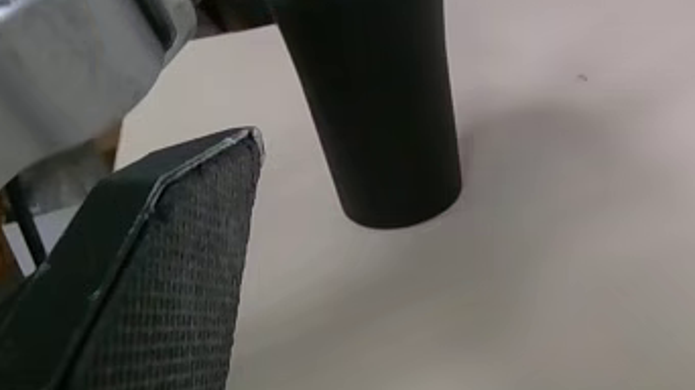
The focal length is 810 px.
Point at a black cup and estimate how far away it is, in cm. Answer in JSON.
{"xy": [368, 86], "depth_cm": 31.5}
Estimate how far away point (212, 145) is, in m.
0.088
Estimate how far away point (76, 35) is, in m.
0.200
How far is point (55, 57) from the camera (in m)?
0.198
